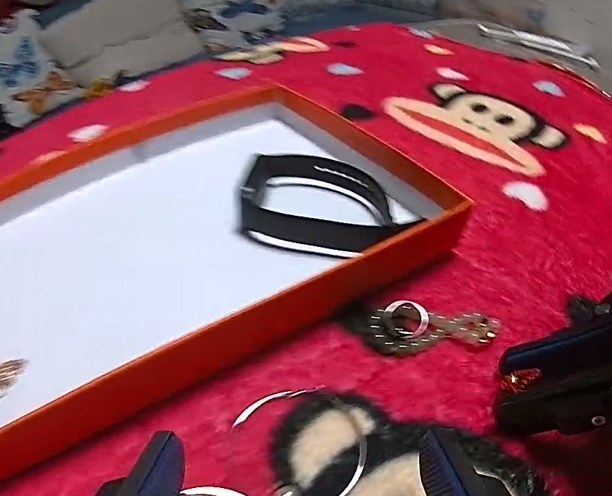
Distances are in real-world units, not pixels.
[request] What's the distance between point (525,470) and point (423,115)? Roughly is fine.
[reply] About 298 mm
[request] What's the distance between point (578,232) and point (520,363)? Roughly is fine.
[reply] About 138 mm
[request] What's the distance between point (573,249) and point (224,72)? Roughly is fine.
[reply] About 368 mm
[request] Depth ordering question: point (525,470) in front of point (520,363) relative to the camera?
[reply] Yes
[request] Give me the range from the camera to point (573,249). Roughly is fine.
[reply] About 233 mm
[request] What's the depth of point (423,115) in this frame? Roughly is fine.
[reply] About 360 mm
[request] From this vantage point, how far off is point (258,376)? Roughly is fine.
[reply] About 169 mm
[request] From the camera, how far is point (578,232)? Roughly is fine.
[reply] About 246 mm
